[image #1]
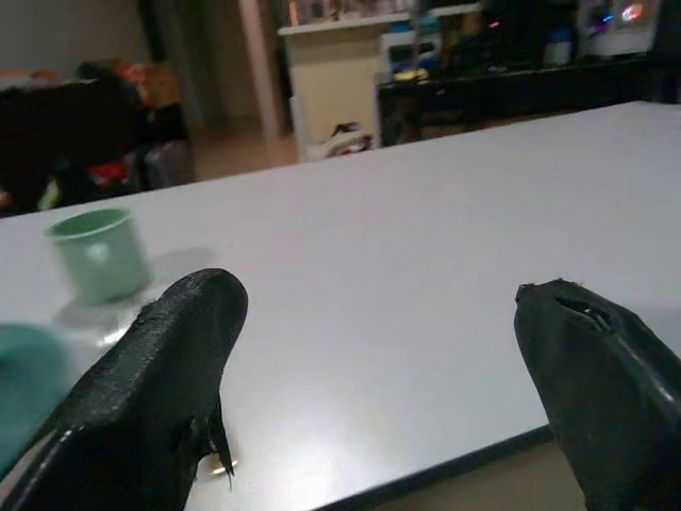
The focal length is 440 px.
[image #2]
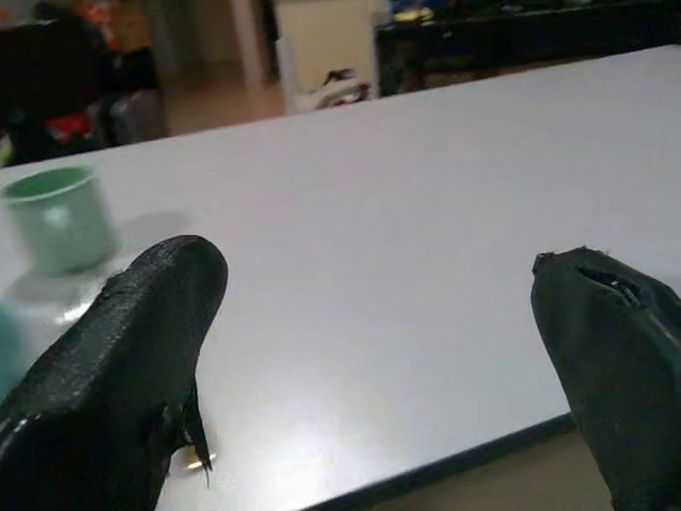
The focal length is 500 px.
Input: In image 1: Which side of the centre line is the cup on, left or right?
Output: left
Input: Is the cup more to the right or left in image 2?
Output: left
